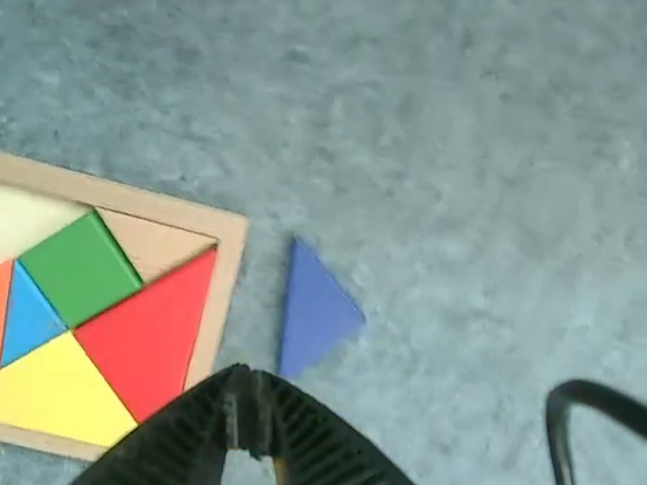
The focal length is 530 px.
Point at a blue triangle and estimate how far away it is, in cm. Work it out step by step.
Position in the image: (323, 315)
Edges: (286, 308), (363, 315)
Size in pixels = sqrt((363 - 286)**2 + (315 - 308)**2) = 77 px
True size ~ 3.3 cm
Distance from the camera = focal length * true size / size in pixels = 530 * 3.3 / 77 = 22.7 cm
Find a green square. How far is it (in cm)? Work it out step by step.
Position in the image: (78, 266)
Edges: (56, 233), (106, 308)
Size in pixels = sqrt((106 - 56)**2 + (308 - 233)**2) = 90 px
True size ~ 3.5 cm
Distance from the camera = focal length * true size / size in pixels = 530 * 3.5 / 90 = 20.6 cm
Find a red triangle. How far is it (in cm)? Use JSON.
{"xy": [138, 342], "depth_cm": 21.6}
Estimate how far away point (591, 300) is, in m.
0.22
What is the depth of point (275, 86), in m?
0.20
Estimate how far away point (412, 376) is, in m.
0.23
